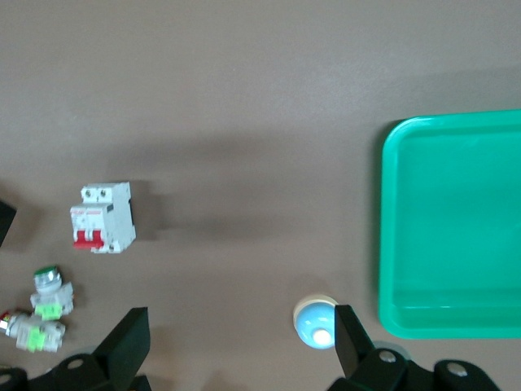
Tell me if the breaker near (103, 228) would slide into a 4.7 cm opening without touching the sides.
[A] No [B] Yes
[A]
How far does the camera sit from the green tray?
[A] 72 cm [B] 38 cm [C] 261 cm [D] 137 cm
[B]
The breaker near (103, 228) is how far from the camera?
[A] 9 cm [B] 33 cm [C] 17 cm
[B]
